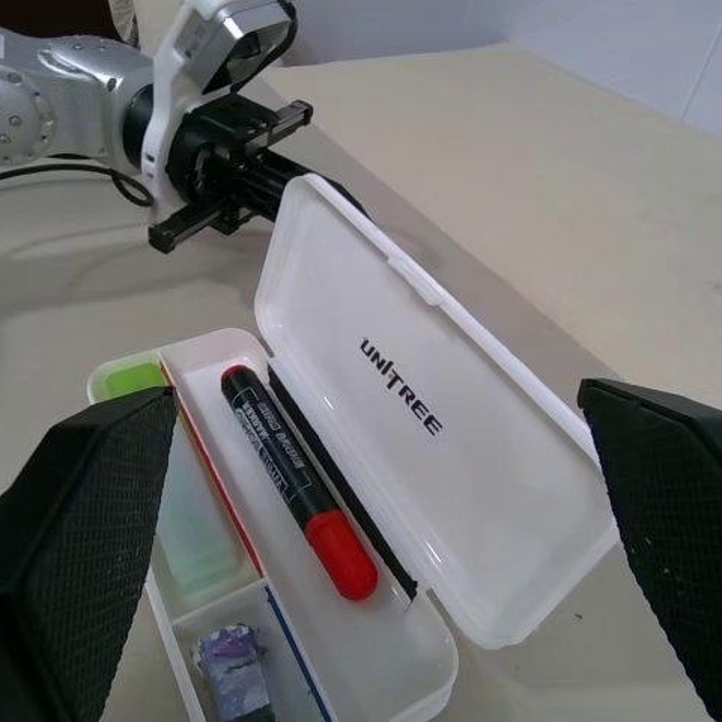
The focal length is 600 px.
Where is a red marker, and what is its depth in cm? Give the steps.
Location: (327, 527)
Edges: (281, 493), (316, 472)
Size in pixels = sqrt((316 - 281)**2 + (493 - 472)**2) = 41 px
Real size ~ 1.7 cm
Distance from the camera = focal length * real size / size in pixels = 600 * 1.7 / 41 = 24.9 cm
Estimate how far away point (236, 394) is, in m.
0.284
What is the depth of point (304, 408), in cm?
27.6
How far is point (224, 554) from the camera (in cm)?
23.9
